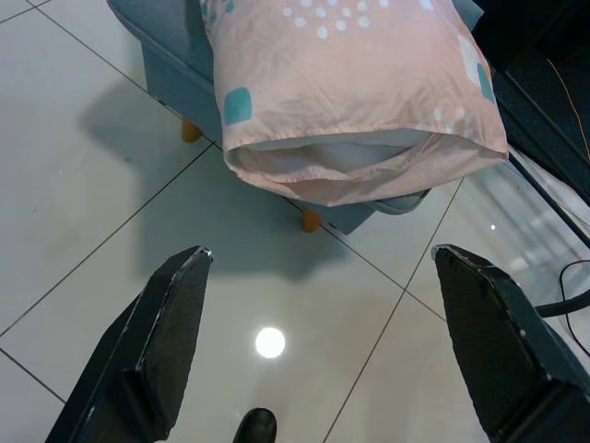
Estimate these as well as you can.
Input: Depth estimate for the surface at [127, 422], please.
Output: roughly 6.8 centimetres
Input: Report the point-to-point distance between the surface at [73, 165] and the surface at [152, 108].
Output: roughly 24.9 centimetres
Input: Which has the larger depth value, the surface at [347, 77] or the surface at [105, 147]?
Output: the surface at [105, 147]
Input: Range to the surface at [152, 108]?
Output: roughly 99.8 centimetres
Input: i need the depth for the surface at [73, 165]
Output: roughly 88.3 centimetres
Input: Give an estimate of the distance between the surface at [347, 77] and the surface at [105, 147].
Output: roughly 71.6 centimetres
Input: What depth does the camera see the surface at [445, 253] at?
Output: roughly 10.6 centimetres
